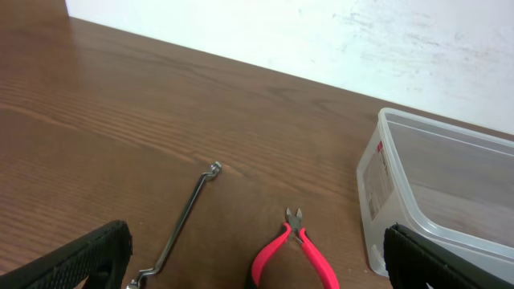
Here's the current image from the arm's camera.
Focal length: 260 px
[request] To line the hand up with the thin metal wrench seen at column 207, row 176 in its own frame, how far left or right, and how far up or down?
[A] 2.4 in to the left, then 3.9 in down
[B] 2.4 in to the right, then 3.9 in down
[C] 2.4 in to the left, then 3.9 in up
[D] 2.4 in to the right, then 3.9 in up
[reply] [A] 2.4 in to the left, then 3.9 in down
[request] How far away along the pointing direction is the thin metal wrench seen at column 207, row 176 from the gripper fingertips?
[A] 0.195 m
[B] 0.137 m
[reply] [A] 0.195 m
